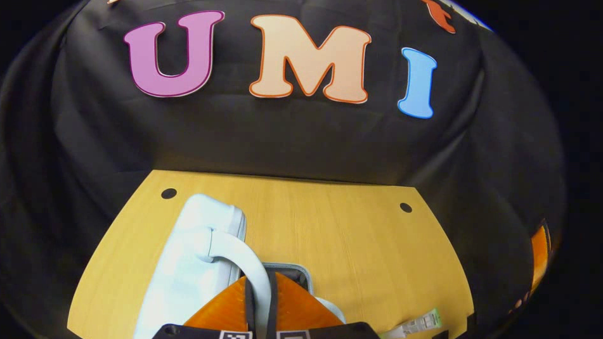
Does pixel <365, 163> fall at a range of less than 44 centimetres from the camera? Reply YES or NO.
NO

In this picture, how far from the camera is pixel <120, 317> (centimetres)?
17.1 centimetres

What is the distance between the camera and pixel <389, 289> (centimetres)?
37.7 centimetres

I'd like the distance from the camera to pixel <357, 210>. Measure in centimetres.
62.9 centimetres

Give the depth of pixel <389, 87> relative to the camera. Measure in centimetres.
52.9 centimetres

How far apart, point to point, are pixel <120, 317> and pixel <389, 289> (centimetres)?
62.5 centimetres

